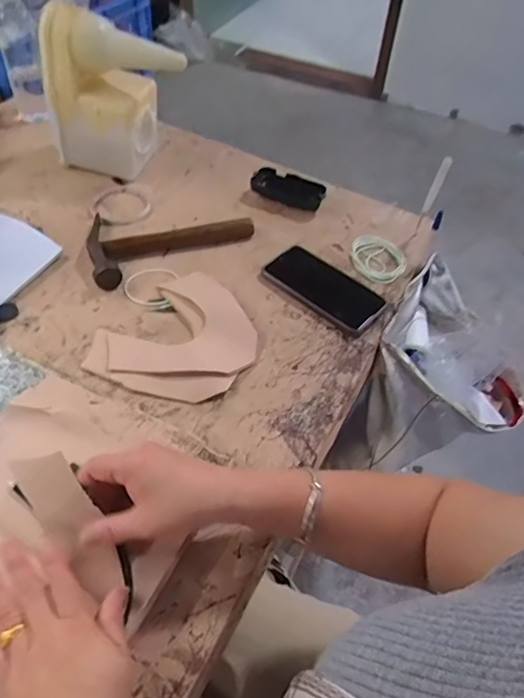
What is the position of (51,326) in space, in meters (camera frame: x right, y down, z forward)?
(-0.243, -0.026, 0.601)

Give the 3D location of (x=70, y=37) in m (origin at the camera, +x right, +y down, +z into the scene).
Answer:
(-0.244, -0.396, 0.662)

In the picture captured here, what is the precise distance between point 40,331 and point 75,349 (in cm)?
4.9

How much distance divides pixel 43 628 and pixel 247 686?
0.886 feet

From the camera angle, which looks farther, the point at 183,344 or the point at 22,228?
the point at 22,228

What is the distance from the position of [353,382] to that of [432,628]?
31.8 cm

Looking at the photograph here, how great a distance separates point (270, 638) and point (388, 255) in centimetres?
49.7

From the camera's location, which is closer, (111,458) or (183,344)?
(111,458)

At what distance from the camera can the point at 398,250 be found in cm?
72.8

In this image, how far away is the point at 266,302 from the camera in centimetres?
65.0

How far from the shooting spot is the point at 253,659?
544 mm

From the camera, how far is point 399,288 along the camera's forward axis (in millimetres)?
684

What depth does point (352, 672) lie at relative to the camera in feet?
0.950

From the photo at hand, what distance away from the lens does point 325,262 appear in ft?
2.275

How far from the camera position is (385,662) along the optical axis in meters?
0.283

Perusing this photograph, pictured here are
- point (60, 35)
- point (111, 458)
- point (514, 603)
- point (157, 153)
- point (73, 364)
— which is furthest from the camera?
point (157, 153)

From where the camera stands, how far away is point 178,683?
1.280ft

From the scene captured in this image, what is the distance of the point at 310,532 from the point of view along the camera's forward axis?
0.415 metres

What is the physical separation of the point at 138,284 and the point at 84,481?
11.92 inches

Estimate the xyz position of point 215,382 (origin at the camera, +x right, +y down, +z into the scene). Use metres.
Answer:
(-0.050, 0.036, 0.563)

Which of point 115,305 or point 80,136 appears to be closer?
point 115,305

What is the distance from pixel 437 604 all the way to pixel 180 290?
1.489 feet

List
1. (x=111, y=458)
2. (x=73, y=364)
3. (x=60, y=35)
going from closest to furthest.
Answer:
(x=111, y=458), (x=73, y=364), (x=60, y=35)
